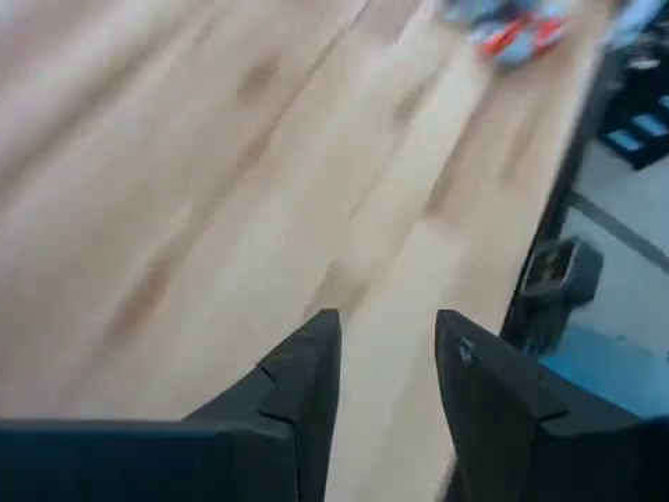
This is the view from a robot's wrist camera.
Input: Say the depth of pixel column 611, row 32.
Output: Depth: 483 mm.
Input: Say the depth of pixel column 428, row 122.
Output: Depth: 370 mm.
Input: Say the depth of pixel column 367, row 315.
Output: Depth: 305 mm.
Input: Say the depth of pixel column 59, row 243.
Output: Depth: 264 mm.
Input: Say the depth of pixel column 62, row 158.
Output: Depth: 278 mm.
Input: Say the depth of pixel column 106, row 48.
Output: Depth: 307 mm.
